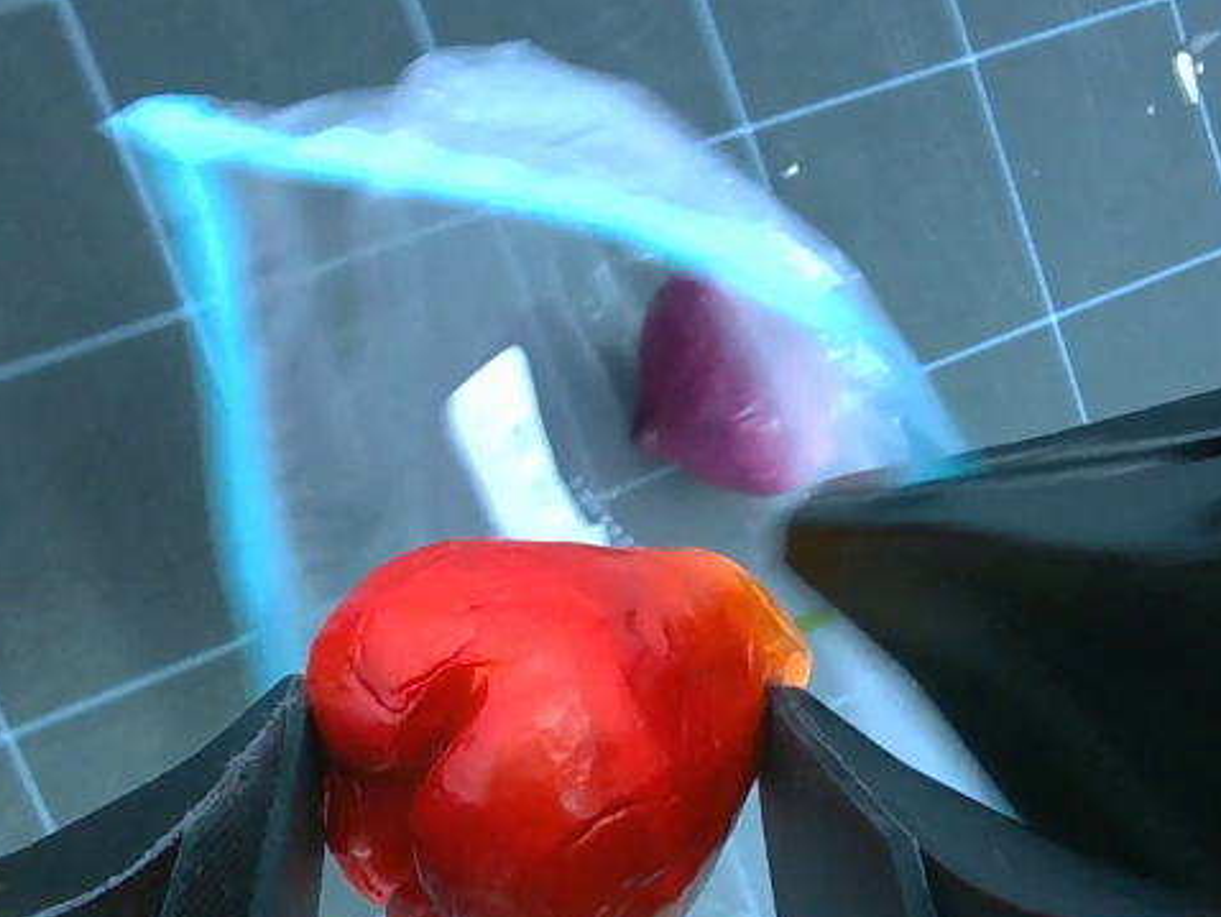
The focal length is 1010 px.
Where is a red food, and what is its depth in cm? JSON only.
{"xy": [535, 752], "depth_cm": 11.3}
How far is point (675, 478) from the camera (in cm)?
37.3
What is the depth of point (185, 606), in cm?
33.3
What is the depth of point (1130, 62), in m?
0.416
